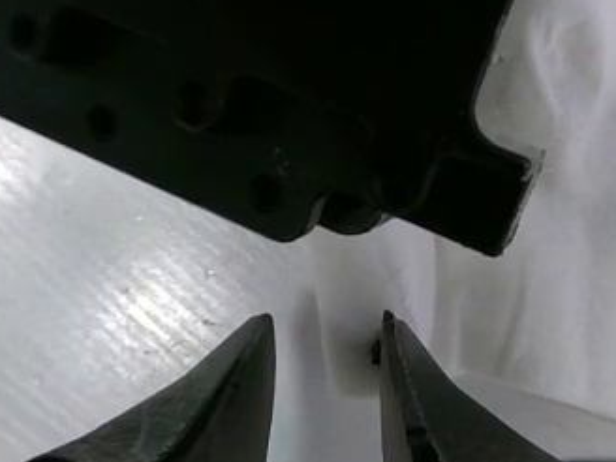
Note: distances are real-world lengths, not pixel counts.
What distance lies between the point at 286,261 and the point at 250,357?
5.5cm

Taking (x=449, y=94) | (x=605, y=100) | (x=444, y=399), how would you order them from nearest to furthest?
(x=449, y=94)
(x=444, y=399)
(x=605, y=100)

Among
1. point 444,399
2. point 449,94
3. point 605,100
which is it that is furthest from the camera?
point 605,100

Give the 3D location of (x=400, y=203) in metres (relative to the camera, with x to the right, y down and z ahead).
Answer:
(0.009, -0.003, 0.072)

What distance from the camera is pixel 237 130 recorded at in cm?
7.6

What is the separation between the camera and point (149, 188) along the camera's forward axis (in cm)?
17.5

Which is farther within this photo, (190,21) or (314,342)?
(314,342)

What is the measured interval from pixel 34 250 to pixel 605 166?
5.28 inches

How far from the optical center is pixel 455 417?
91 mm

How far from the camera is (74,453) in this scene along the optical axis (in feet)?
0.27

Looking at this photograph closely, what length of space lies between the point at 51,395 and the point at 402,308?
0.09 metres

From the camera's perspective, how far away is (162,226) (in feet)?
0.57

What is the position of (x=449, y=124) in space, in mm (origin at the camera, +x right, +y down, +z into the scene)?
(13, -9, 65)

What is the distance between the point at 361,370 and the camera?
0.559 feet

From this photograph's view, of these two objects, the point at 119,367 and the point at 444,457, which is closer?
the point at 444,457

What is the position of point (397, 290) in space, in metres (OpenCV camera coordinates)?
(0.021, 0.014, 0.169)

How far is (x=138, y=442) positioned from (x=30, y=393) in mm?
103

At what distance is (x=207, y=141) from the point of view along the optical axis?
0.08 meters

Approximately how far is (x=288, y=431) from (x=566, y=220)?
0.08m

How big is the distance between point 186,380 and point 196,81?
0.05 meters

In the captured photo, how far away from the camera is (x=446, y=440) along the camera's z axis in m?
0.08

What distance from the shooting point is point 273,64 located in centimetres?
6.7

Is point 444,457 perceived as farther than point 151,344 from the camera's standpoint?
No
